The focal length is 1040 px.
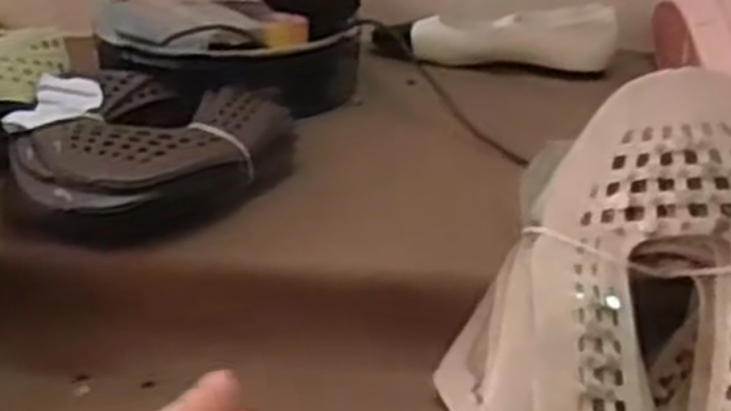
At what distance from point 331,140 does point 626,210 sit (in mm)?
310

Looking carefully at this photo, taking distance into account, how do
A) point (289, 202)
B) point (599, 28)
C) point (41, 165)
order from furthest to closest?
1. point (599, 28)
2. point (289, 202)
3. point (41, 165)

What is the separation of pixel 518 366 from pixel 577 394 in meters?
0.037

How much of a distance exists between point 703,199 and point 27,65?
53.0 cm

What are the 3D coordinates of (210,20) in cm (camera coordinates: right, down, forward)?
(-14.5, -17.2, 97.6)

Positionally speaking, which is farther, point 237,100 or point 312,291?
point 237,100

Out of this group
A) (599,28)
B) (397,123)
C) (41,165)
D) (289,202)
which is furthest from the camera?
(599,28)

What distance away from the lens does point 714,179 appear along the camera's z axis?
0.673 metres

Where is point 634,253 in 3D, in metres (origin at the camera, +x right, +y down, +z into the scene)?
(0.173, 0.032, 0.702)

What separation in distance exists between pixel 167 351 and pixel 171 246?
8.3 centimetres

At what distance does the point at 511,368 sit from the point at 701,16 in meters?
0.565

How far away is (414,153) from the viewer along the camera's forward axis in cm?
87.7

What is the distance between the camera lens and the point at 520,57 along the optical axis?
110.5 cm

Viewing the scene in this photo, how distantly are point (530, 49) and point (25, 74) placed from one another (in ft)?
1.703

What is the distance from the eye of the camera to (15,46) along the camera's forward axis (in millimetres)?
849

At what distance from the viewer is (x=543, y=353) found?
2.065 feet

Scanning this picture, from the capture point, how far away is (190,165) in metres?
0.755

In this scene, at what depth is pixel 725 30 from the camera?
103.5cm

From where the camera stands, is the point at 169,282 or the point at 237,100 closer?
the point at 169,282

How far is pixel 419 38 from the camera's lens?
1109mm

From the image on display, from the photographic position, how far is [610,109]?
696 millimetres

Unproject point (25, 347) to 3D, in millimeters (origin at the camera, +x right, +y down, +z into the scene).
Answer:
(-242, 100, 719)
